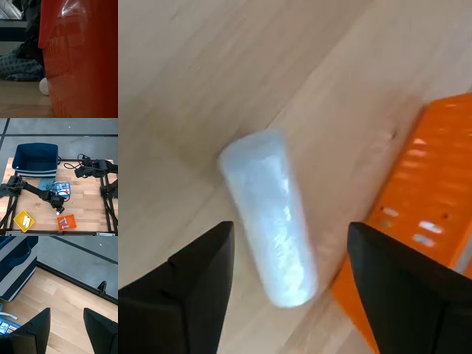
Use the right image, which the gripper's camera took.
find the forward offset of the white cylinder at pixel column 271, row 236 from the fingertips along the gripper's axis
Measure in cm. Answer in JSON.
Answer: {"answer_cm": 4.8}
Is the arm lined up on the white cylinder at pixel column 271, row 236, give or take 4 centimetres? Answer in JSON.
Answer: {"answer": true}
